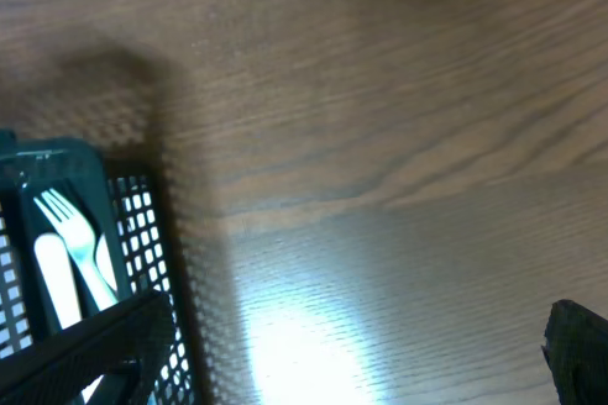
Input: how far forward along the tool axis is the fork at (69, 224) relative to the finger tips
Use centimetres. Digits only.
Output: 17.6
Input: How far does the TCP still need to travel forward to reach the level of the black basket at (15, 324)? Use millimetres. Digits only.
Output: 134
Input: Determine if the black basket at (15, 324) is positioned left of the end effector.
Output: yes
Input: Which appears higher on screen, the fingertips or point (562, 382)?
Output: the fingertips
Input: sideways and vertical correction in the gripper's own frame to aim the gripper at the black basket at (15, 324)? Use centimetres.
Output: 23.5 left; 13.2 down
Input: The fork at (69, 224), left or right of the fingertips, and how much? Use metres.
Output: 0.209 left
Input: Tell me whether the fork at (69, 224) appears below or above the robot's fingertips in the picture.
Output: above
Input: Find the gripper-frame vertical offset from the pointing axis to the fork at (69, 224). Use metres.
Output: 0.077 down
